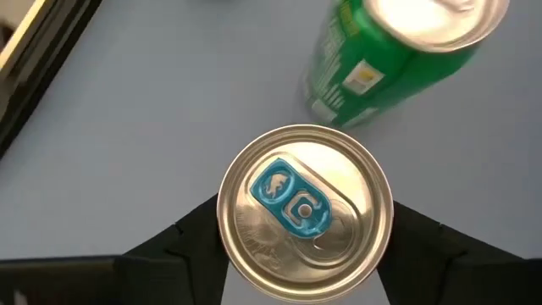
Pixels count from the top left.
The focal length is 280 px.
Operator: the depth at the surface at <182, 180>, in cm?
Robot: Roughly 21.8 centimetres.
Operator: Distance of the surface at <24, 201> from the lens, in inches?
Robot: Roughly 8.2 inches.
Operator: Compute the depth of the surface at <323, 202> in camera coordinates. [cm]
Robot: Roughly 7.5 centimetres.
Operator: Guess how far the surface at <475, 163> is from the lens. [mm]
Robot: Roughly 234 millimetres.
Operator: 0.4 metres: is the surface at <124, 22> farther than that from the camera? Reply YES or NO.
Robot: NO.
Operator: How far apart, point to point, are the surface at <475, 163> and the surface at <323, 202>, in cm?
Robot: Roughly 22.6 centimetres.
